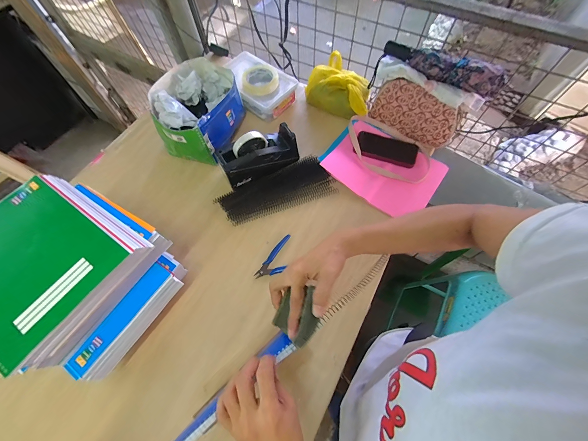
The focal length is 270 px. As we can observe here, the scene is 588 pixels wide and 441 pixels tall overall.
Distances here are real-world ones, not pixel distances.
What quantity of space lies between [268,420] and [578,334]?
0.898 ft

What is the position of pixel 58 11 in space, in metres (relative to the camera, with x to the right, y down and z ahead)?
(-1.236, -1.100, 1.398)

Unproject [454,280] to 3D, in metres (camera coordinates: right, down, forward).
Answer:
(0.546, 0.204, 0.902)

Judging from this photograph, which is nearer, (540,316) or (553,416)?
(553,416)

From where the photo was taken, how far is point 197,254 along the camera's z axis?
63.1 centimetres

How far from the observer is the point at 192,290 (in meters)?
0.60

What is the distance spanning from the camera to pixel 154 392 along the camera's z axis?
534mm

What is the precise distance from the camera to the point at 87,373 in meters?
0.44

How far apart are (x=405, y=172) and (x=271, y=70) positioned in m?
0.51

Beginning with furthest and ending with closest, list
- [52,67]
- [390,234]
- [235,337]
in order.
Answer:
[52,67]
[235,337]
[390,234]

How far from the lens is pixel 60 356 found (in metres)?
0.41

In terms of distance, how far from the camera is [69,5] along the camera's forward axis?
1291 millimetres

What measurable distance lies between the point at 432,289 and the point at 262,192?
1.11m

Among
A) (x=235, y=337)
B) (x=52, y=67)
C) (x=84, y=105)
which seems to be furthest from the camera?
(x=84, y=105)

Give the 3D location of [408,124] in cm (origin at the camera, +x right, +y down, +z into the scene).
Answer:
(31.7, -26.6, 73.4)

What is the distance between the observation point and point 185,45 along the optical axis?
96.0cm

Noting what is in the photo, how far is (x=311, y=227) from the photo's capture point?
2.151ft

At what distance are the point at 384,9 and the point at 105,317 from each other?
0.87 metres

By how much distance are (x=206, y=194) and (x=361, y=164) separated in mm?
422

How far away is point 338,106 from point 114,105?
1.92m

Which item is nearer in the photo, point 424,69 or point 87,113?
point 424,69

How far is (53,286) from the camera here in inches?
14.95

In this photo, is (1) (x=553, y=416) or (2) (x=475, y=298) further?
(2) (x=475, y=298)
